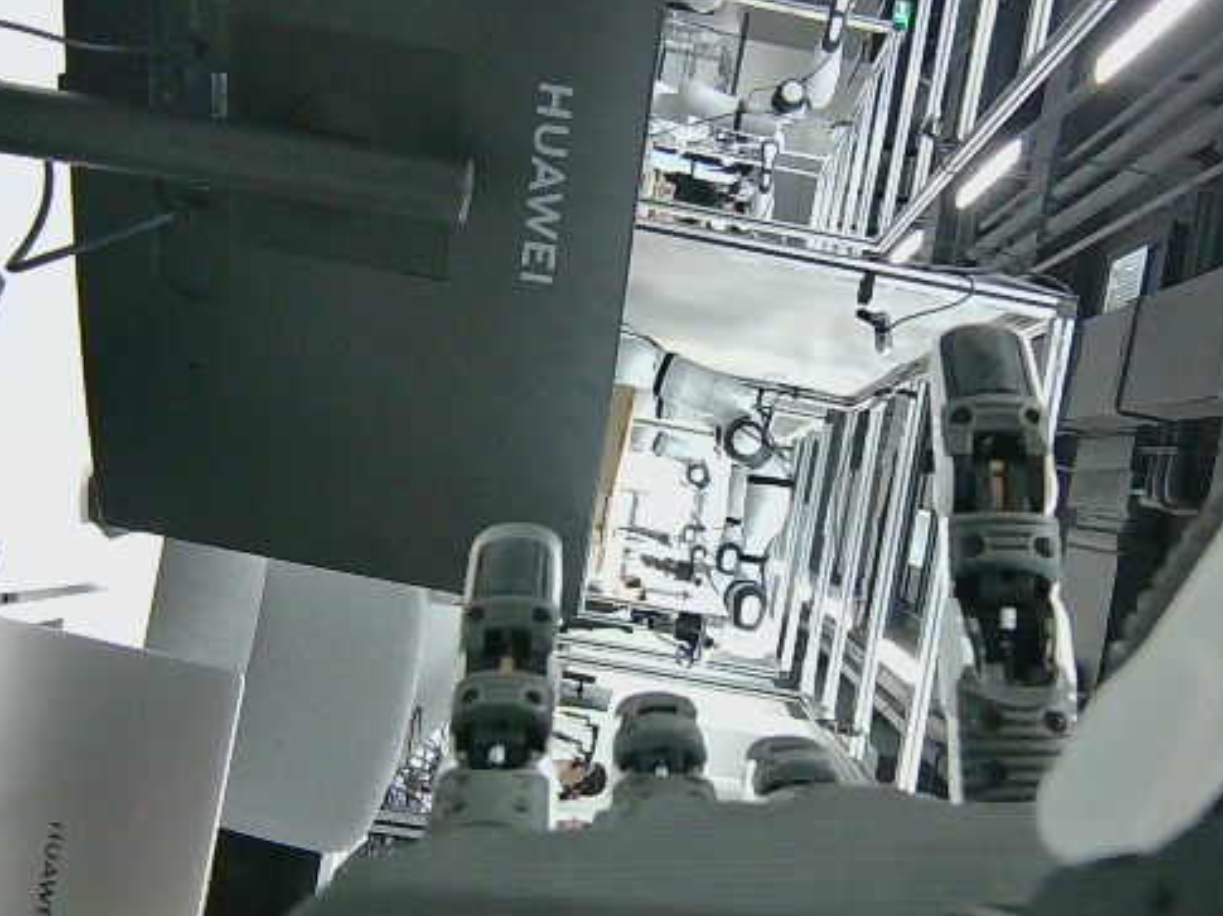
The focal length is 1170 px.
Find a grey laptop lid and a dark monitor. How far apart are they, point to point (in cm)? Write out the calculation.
Grey laptop lid: at (84, 773), depth ≈ 75.6 cm
Dark monitor: at (336, 389), depth ≈ 69.6 cm
Gap in the image plane ≈ 30.4 cm
Depth gap = 75.6 - 69.6 = 6.0 cm
Total distance = sqrt(gap in the image plane^2 + depth gap^2) = sqrt(30.4^2 + 6.0^2) = 31.0 cm
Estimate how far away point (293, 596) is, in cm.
181.6
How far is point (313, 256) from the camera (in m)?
0.662
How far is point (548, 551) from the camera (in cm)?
19.9
